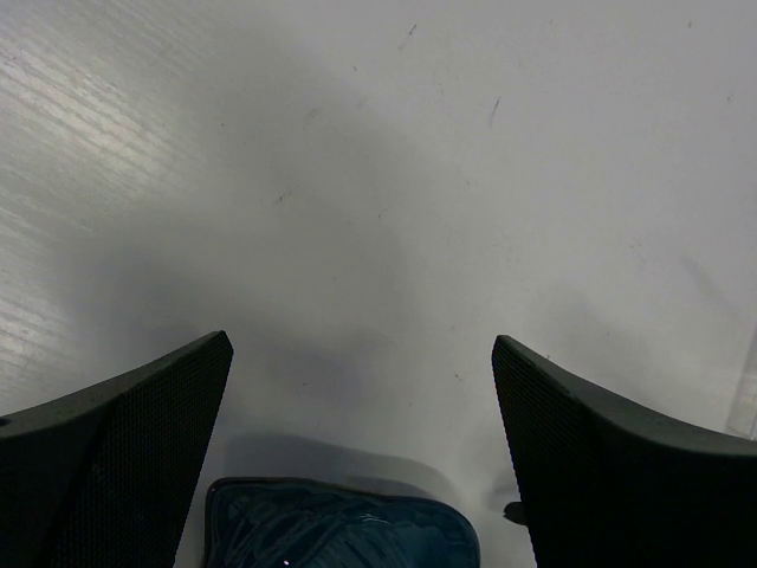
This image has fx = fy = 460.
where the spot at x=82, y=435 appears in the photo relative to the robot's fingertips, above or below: below
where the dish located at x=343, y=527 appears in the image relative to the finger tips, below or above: below
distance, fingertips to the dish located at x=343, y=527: 10.6 centimeters
